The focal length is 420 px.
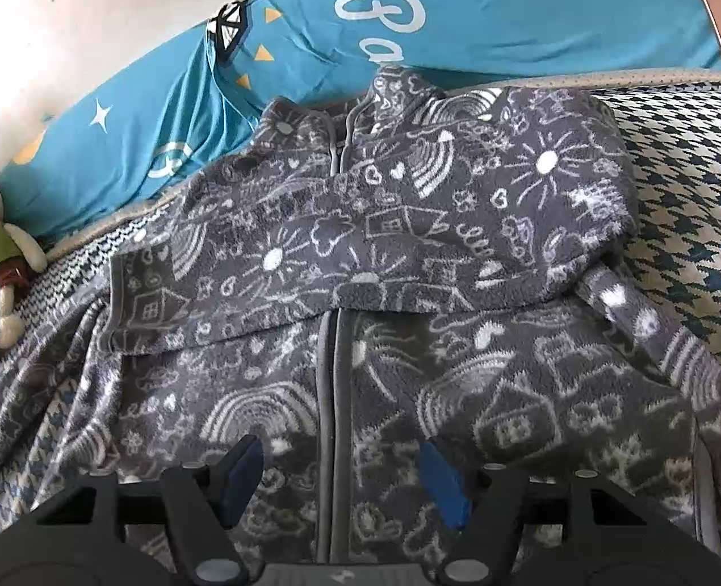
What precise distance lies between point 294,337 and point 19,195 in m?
0.579

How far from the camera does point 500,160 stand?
23.9 cm

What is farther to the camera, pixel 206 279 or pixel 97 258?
pixel 97 258

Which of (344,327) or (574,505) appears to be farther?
(344,327)

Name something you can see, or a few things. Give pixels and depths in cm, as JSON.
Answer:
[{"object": "grey fleece jacket", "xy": [365, 293], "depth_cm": 20.3}]

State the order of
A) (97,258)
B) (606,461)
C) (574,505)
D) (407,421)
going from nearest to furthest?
1. (574,505)
2. (606,461)
3. (407,421)
4. (97,258)

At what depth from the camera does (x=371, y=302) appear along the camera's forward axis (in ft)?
0.651

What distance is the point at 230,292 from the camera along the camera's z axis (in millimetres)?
257

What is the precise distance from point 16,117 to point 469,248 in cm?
71.4

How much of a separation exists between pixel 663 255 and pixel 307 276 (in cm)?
19.6

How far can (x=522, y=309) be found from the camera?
171 millimetres

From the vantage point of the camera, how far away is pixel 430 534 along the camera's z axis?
0.122 meters

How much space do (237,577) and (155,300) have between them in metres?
0.261

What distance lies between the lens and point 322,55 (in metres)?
0.363

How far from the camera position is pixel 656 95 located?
0.934 ft

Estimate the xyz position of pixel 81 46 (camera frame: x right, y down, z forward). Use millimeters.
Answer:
(-370, -356, 414)

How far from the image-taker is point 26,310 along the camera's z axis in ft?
1.381

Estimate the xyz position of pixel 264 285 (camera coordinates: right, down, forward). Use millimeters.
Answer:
(-57, -5, 247)
